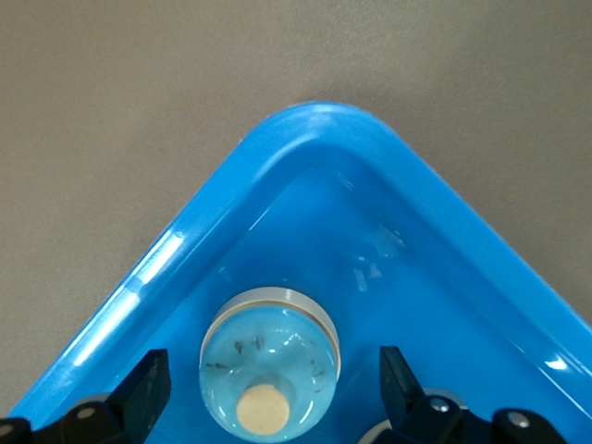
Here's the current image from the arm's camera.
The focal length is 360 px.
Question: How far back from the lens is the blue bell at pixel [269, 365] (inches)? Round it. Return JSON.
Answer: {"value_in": 5}

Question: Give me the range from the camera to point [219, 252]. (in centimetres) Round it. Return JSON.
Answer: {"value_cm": 16}

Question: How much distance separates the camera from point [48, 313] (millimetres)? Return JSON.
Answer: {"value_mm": 175}

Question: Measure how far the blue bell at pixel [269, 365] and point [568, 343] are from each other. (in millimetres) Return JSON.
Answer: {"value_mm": 117}

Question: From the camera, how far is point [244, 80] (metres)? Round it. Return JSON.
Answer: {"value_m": 0.15}

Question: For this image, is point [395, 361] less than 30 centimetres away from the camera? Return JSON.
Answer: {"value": true}

